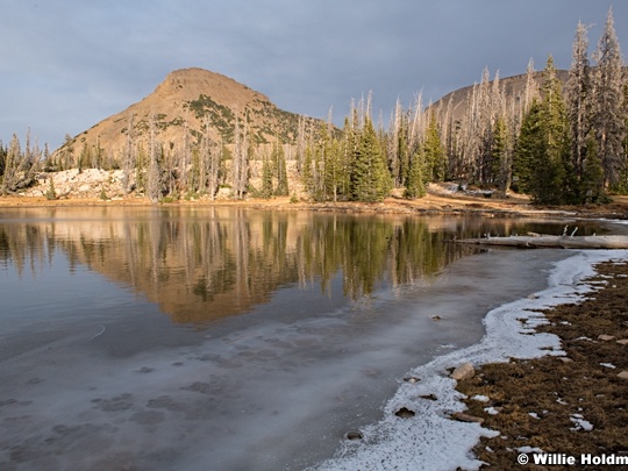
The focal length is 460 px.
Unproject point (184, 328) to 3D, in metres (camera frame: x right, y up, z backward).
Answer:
(-3.66, -2.62, -12.99)

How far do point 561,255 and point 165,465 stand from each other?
25.6m

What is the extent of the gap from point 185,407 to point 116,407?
3.97 ft

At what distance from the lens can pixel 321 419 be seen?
301 inches

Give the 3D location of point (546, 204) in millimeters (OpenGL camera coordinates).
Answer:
(30800, 4159, -62233)

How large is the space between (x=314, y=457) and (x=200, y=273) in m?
15.6

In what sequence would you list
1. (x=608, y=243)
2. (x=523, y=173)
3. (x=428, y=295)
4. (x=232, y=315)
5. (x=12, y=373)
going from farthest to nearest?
(x=523, y=173), (x=608, y=243), (x=428, y=295), (x=232, y=315), (x=12, y=373)

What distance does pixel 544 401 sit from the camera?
7719mm

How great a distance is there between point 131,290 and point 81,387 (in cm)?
934

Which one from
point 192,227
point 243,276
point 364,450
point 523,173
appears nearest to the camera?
point 364,450

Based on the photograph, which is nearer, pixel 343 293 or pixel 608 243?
pixel 343 293

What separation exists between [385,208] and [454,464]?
6351 centimetres

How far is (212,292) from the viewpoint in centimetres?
1750

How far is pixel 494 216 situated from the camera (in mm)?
57337

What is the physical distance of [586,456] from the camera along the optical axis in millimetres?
6053

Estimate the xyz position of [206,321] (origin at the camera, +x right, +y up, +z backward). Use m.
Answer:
(-3.19, -2.55, -13.67)

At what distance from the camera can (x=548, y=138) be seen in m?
62.7

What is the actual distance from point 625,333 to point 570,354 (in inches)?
86.3

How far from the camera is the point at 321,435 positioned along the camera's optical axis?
23.3 feet

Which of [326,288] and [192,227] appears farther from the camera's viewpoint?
[192,227]

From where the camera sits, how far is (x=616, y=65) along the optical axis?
59799 millimetres

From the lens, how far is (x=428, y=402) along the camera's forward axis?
806 cm

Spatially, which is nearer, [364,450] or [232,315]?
[364,450]
